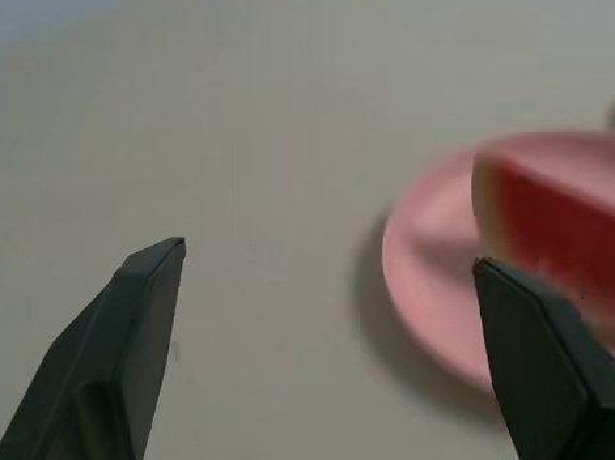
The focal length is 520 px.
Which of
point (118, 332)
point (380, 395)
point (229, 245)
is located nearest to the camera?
point (118, 332)

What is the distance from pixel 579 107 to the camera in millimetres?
376

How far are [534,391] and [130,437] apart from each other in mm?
73

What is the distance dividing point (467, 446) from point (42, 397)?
0.729 ft

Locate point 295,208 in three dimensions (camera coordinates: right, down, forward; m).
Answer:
(-0.010, -0.016, 0.399)

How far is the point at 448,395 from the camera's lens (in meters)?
0.266

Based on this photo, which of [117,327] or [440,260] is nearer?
[117,327]

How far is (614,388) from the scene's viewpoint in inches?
3.19

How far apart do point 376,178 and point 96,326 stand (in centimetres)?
32.5

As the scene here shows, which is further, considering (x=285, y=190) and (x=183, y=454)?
(x=285, y=190)

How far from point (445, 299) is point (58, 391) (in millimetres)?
249

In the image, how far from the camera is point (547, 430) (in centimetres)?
9.1

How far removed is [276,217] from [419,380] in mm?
173

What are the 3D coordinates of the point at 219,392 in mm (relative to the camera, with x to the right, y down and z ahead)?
(-53, 98, 306)

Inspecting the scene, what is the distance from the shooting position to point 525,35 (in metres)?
0.447

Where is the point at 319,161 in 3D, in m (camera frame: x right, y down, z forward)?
(0.010, -0.056, 0.428)

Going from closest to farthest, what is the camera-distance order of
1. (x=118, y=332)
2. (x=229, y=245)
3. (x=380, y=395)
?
(x=118, y=332) < (x=380, y=395) < (x=229, y=245)

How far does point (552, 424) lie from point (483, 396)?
18.4 cm

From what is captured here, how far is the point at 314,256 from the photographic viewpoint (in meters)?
0.359

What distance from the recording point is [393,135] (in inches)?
16.59

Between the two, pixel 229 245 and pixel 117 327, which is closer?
pixel 117 327

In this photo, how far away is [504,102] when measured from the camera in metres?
0.403

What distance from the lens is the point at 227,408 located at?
0.297m
